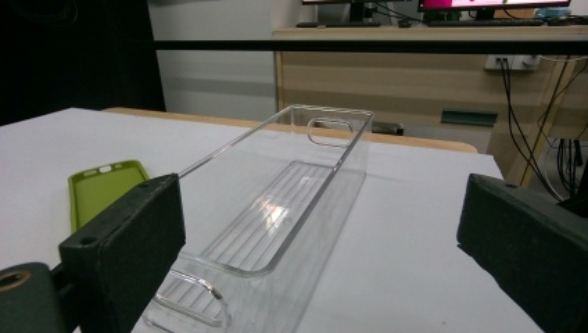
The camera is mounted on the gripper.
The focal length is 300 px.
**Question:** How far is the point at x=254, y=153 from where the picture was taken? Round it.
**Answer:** 29 cm

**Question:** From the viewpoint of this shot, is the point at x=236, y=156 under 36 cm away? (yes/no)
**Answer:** yes

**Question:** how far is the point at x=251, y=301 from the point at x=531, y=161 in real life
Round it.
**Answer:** 159 cm

